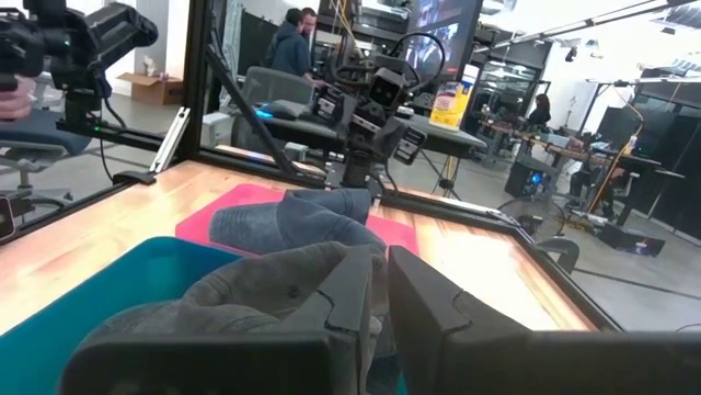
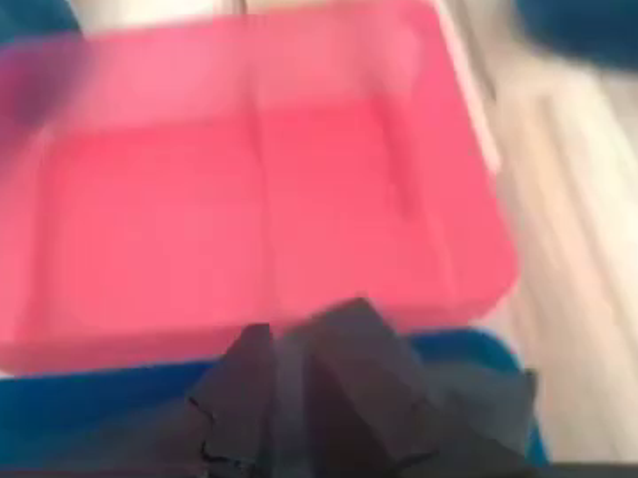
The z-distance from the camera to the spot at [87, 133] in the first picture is 75.8 cm.
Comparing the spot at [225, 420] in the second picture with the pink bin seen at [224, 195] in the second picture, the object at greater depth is the pink bin seen at [224, 195] in the second picture.
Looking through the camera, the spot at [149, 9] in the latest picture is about 41.7 cm away.
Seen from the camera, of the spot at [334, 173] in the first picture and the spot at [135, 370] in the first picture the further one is the spot at [334, 173] in the first picture.
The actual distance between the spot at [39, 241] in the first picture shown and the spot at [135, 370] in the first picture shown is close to 48.0 cm.
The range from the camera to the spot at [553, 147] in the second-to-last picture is 400.8 cm.
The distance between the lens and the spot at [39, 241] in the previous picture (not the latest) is 38.9 cm.
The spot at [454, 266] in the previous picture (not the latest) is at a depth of 56.6 cm.
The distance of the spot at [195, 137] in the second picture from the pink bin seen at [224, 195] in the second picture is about 5.0 cm.
